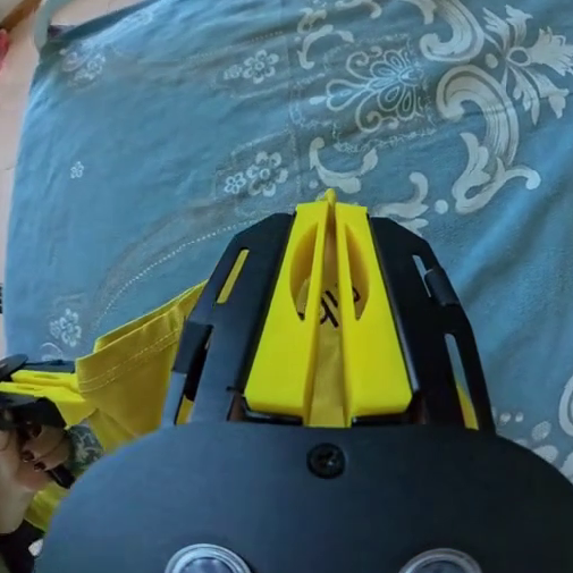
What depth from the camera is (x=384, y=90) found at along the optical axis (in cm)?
29.8

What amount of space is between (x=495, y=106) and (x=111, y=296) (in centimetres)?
52.3

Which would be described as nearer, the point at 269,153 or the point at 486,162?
the point at 486,162

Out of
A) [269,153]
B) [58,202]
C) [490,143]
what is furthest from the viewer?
[58,202]

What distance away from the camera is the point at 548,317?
24.7cm

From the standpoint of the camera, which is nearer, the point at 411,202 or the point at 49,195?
the point at 411,202

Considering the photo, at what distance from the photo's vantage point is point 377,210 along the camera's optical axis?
11.94 inches

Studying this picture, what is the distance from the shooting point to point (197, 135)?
366mm

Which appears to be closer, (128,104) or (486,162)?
(486,162)

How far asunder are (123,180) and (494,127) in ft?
1.549

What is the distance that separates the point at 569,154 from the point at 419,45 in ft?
0.724

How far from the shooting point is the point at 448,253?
282mm

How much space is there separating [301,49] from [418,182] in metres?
0.230

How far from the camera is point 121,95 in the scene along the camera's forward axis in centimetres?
40.7

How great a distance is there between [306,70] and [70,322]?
47.4 centimetres

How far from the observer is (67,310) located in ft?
1.381

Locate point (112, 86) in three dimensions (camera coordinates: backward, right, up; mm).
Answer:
(-414, -299, 305)

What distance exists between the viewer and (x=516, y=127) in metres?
0.253

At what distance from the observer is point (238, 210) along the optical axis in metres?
0.349

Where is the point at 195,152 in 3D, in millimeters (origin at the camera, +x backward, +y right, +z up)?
(-366, -117, 161)

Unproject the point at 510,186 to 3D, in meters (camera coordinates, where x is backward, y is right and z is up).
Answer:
(-0.259, 0.226, 0.092)

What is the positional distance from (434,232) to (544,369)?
0.601 ft

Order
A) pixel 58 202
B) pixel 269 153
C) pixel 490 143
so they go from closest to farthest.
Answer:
pixel 490 143
pixel 269 153
pixel 58 202
